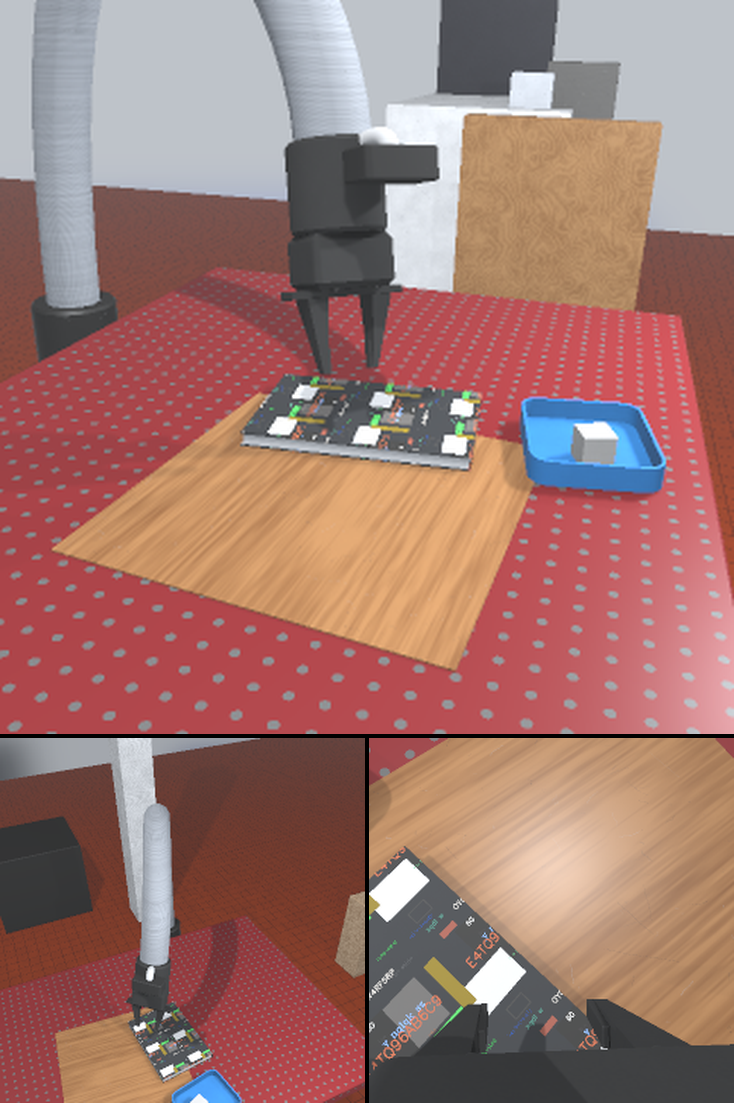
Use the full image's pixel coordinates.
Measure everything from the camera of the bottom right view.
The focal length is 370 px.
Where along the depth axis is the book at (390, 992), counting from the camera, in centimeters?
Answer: 17.5 centimeters, roughly.
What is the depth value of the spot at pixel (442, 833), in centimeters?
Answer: I'd say 19.9 centimeters.
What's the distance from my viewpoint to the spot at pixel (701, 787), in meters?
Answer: Somewhere near 0.234 meters.
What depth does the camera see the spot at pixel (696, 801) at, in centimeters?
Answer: Roughly 23.2 centimeters from the viewpoint.
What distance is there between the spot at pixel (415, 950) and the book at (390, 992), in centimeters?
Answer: Straight line: 2.3 centimeters.
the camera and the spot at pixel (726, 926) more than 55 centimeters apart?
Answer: no
